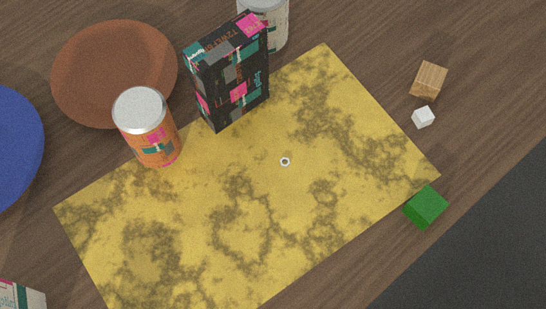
distance camera to the can at (147, 126):
0.63 m.
the spot at (139, 96) depth (from camera):
0.65 m.
estimated depth of the block at (428, 81):
0.75 m.
distant one of the cube at (425, 207), the plate at (110, 69):
The plate.
real distance the block at (428, 81) to the cube at (425, 207):
0.19 m.
the spot at (234, 89) vs the spot at (91, 57) closest:
The spot at (234, 89).
distance the can at (147, 126) to the plate at (110, 69):
0.22 m.
